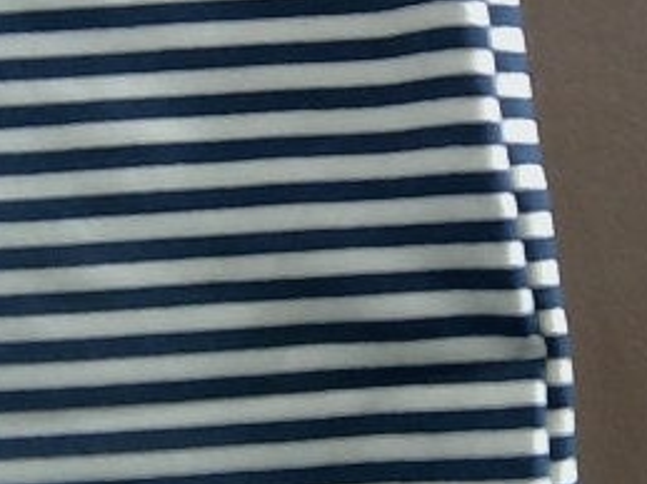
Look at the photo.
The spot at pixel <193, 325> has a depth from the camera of 0.16 meters.
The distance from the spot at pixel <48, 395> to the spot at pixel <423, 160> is 0.06 meters.
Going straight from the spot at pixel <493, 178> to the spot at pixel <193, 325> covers 0.05 meters.
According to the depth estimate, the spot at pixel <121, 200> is 0.16 meters from the camera.
